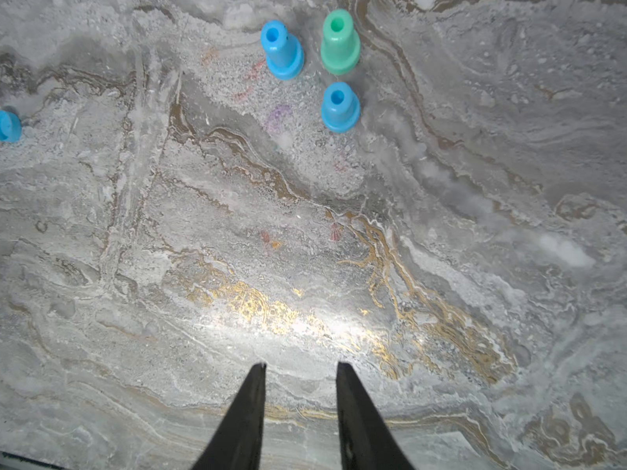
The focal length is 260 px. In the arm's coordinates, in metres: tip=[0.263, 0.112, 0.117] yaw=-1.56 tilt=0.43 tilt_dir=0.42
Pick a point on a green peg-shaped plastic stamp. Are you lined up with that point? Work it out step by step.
Green peg-shaped plastic stamp: at (339, 47)
Spot straight below the gripper: (331, 289)
Error right in the picture ≈ 0.006 m
Error up in the picture ≈ 0.148 m
Picture right, in the arm's axes = (cos(yaw), sin(yaw)) = (cos(-1.56), sin(-1.56)) = (0.011, -1.000)
Picture up, in the arm's axes = (-sin(yaw), cos(yaw)) = (1.000, 0.011)
Move = error right · picture right + error up · picture up = 0.006 · (0.011, -1.000) + 0.148 · (1.000, 0.011) = (0.148, -0.004) m
New position = tip + move = (0.263, 0.112) + (0.148, -0.004) = (0.411, 0.108) m
Length of the move = √(0.148² + (-0.004)²) = 0.148 m
Lined up (within 0.02 m)? 0.148 ≥ 0.02, so no
